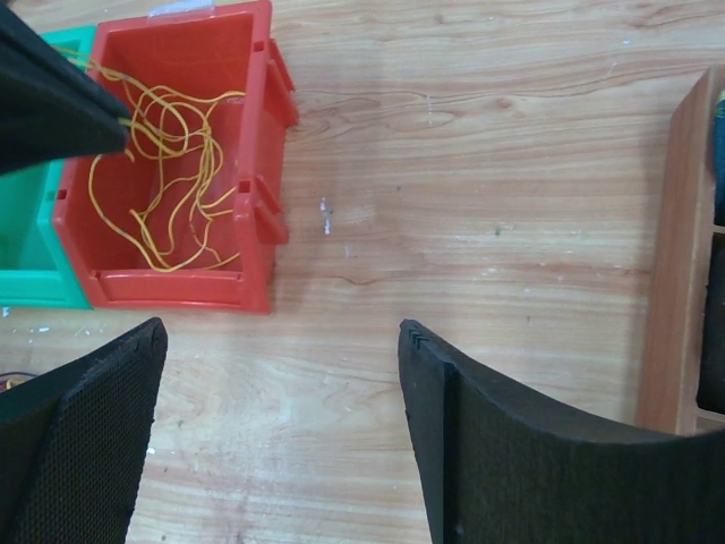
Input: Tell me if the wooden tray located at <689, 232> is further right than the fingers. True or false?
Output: true
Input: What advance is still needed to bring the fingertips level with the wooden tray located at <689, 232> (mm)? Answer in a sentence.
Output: To be level with the wooden tray located at <689, 232>, the gripper must still advance 77 mm.
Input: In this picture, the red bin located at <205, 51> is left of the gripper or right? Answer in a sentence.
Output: To reach the red bin located at <205, 51>, the hand has to go left.
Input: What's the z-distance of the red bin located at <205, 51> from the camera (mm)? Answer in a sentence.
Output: The red bin located at <205, 51> has a depth from the camera of 318 mm.
